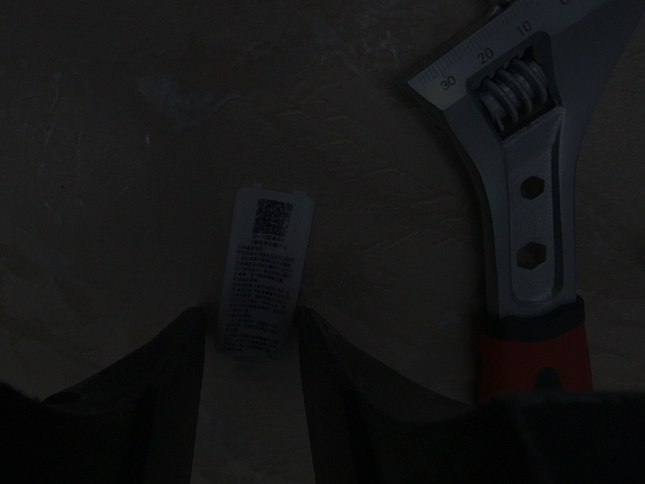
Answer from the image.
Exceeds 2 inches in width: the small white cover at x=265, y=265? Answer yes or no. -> No.
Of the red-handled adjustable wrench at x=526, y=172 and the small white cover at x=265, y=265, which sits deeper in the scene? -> small white cover
